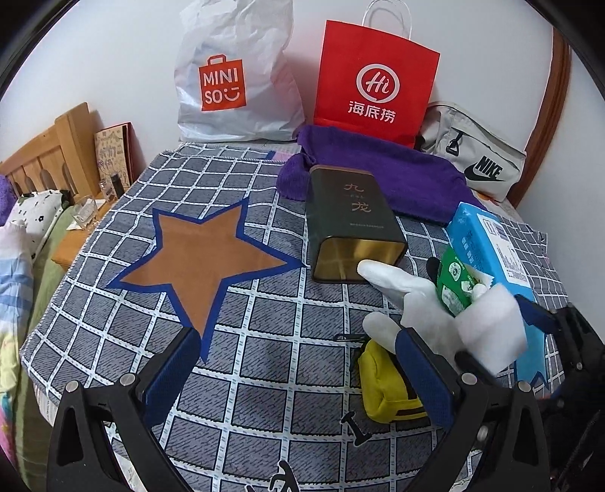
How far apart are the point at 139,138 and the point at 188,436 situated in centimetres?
77.2

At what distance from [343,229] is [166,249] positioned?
182mm

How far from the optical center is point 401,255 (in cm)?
19.4

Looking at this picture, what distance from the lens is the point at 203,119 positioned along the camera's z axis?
1.130 feet

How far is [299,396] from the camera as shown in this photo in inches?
6.03

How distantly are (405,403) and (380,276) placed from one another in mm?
99

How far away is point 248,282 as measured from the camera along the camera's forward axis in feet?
0.688

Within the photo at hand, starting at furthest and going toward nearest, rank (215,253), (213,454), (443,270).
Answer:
(215,253), (443,270), (213,454)

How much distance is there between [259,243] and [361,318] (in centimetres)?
12.5

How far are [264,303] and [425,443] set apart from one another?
0.628 ft

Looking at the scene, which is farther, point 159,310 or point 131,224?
point 131,224

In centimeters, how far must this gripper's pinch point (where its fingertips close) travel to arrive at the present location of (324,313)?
7.3

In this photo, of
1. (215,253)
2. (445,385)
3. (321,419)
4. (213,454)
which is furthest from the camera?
(215,253)

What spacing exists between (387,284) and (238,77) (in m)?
0.365

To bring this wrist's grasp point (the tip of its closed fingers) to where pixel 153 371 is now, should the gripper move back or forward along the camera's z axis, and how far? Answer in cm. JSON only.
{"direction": "back", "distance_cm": 6.4}

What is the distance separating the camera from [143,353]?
0.498 feet

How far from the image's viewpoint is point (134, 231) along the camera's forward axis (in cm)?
22.6

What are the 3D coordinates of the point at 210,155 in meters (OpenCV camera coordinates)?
(-0.153, -0.186, 0.350)

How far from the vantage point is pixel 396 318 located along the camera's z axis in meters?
0.205

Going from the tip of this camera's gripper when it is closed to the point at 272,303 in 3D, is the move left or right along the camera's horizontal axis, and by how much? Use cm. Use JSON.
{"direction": "left", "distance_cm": 2.3}

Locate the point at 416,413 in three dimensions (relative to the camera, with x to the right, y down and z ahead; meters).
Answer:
(0.085, 0.108, 0.125)

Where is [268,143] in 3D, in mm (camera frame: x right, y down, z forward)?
(-58, -229, 401)

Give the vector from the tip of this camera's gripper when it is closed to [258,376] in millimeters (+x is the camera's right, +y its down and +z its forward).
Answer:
(-30, 50, 29)

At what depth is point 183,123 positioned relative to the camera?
1.203 ft

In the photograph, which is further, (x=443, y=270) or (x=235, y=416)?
(x=443, y=270)

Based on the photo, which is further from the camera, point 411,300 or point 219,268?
point 219,268

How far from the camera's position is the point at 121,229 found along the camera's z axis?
0.733 ft
